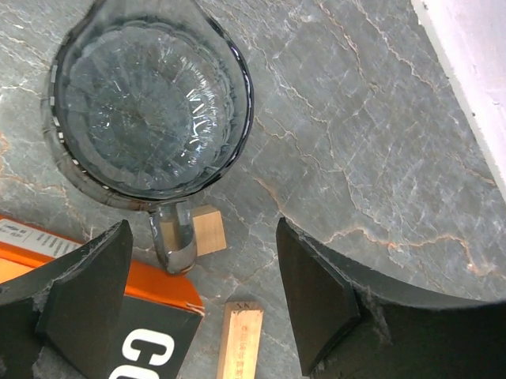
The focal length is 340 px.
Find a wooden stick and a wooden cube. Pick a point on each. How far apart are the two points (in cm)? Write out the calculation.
Wooden stick: at (239, 343), depth ≈ 24.1 cm
Wooden cube: at (209, 229), depth ≈ 21.3 cm
Difference in the image plane ≈ 8.7 cm
Depth difference = 24.1 − 21.3 = 2.8 cm
Distance = √(difference in the image plane² + depth difference²) = √(8.7² + 2.8²) = 9.1 cm
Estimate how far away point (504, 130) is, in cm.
29.3
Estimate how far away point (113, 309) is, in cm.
11.9
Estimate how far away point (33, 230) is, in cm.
19.6
